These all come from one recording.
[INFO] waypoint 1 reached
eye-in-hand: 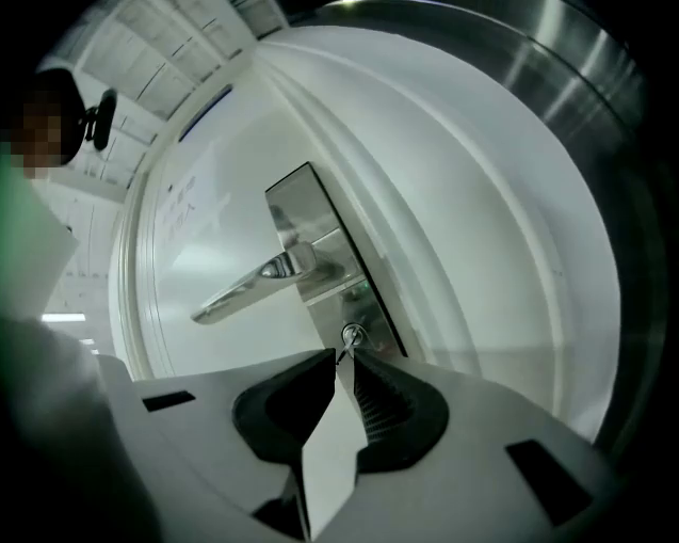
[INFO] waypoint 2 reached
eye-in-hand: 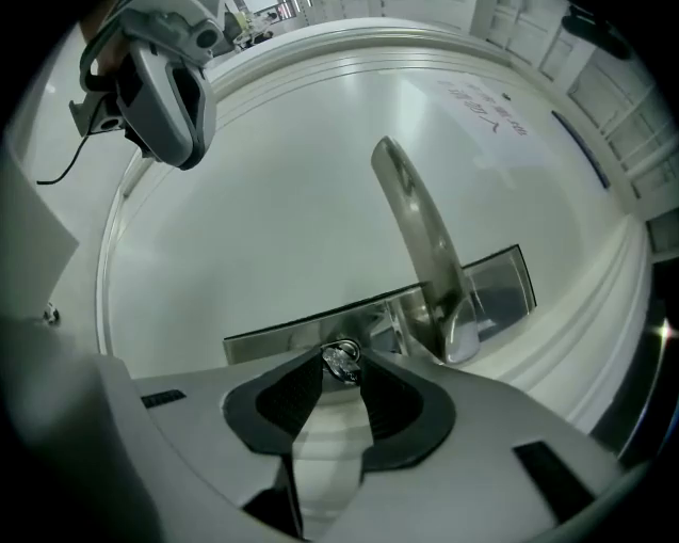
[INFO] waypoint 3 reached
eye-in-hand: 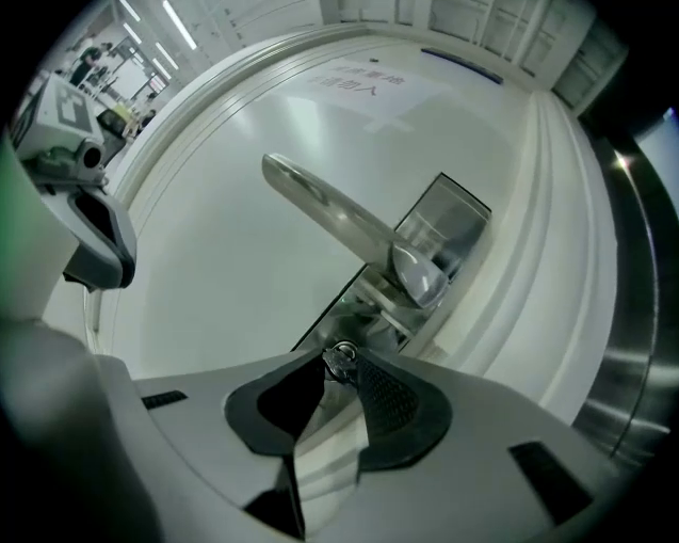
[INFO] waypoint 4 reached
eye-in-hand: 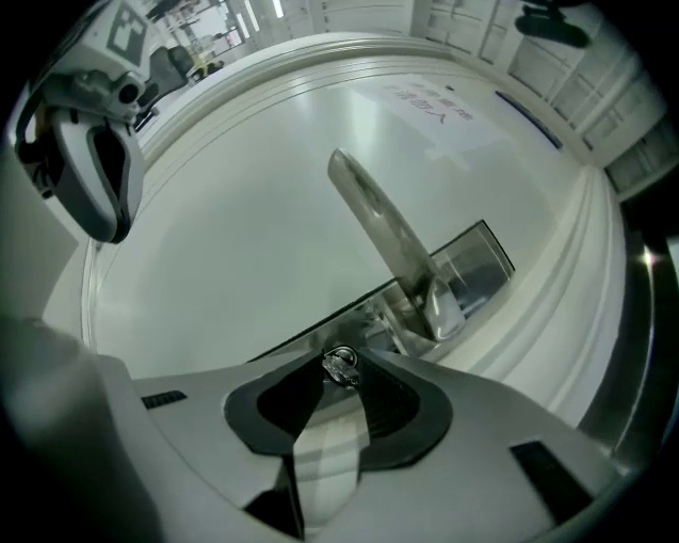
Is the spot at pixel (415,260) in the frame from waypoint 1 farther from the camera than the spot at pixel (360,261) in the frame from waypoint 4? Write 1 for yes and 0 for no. 0
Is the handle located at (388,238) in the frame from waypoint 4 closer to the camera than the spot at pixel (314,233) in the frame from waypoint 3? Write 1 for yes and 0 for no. 1
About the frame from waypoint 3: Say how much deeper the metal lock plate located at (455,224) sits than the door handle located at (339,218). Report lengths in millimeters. 49
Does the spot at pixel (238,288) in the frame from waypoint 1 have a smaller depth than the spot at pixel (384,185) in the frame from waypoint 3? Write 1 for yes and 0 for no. 1
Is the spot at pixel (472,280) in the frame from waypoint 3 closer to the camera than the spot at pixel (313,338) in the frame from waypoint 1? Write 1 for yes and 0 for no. 1
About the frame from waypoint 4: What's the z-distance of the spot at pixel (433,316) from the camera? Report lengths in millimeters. 74
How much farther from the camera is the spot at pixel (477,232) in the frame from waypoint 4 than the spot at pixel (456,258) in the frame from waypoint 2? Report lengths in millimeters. 71
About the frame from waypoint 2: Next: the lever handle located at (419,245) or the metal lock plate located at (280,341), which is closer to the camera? lever handle
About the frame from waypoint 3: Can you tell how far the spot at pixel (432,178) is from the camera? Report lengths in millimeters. 144
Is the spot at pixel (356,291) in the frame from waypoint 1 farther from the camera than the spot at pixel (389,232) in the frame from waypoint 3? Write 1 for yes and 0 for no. 1
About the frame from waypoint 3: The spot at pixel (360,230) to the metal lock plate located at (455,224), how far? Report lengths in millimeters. 115
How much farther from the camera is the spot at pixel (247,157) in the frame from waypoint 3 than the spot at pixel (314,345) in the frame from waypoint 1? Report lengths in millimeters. 28
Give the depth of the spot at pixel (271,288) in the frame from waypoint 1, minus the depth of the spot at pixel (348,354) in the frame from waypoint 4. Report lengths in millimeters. -22
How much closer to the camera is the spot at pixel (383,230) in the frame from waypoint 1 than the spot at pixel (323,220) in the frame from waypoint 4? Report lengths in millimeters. 45
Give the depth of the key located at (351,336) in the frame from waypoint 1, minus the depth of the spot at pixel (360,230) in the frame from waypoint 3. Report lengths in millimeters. 67
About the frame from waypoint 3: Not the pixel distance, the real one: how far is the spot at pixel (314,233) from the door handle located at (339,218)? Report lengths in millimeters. 78
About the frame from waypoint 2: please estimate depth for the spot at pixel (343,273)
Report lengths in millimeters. 146
